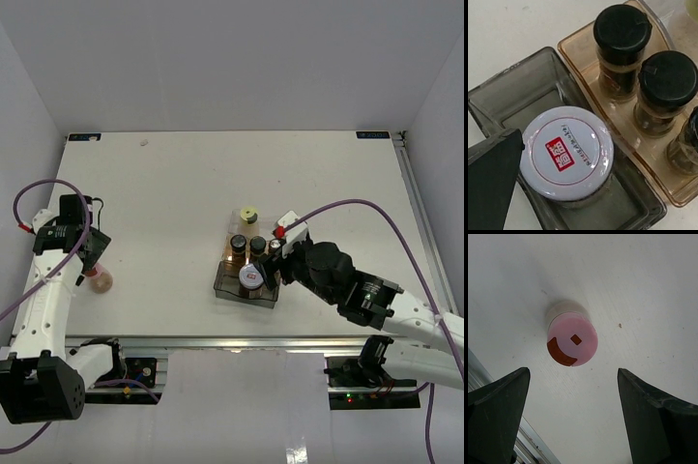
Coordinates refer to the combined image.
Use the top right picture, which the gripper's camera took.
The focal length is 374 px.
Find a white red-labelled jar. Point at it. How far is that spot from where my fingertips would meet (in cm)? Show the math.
Where the fingertips would meet: pixel (613, 139), depth ≈ 14.9 cm
White red-labelled jar: pixel (567, 153), depth ≈ 23.9 cm
Forward = object depth − fingertip depth = 23.9 − 14.9 = 9.0 cm
Right of the fingertips ≈ -3.3 cm
Down from the fingertips ≈ 1.9 cm
Distance = √(forward² + right² + down²) = √(9.0² + (-3.3)² + 1.9²) = 9.8 cm
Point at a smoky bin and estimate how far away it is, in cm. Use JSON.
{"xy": [505, 97], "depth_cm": 31.9}
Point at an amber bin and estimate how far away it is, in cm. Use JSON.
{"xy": [578, 45], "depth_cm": 31.8}
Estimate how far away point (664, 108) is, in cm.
25.2
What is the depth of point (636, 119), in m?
0.330
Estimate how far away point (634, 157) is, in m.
0.317
